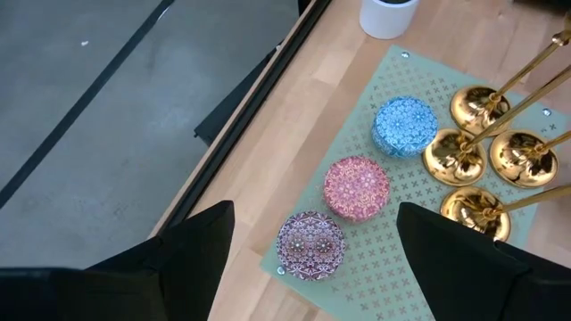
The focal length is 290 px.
- Which appears later when sweeping across the photo from left to right, the blue candle seen at (405,125) or the purple-grey candle seen at (310,242)?
a) the purple-grey candle
b) the blue candle
- b
- If you scatter-plot the objects' pixel coordinates on matplotlib's default y-up axes without inverting them, which of the pink candle seen at (357,185) or the blue candle seen at (405,125) is plotted lower?
a) the blue candle
b) the pink candle
- a
- Cutting the photo along a vertical line between the purple-grey candle seen at (310,242) and the blue candle seen at (405,125), which half, left or right, would the purple-grey candle seen at (310,242) end up in?
a) left
b) right
- a
